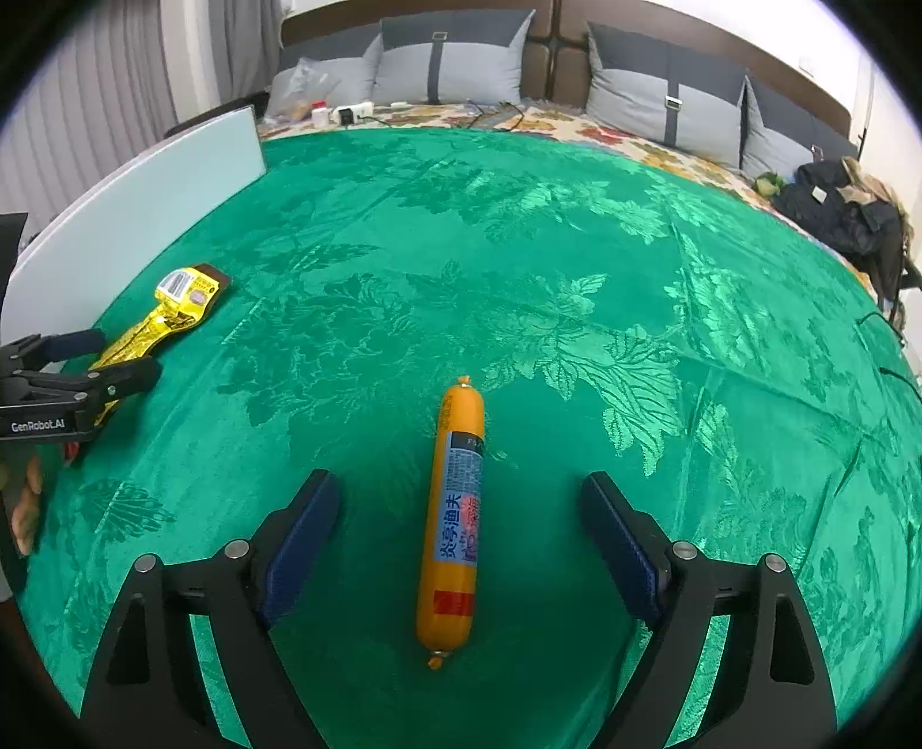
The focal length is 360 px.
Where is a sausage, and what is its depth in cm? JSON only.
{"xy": [453, 521], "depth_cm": 9.6}
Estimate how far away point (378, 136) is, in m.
0.407
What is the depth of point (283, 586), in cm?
6.5
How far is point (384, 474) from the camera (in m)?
0.121
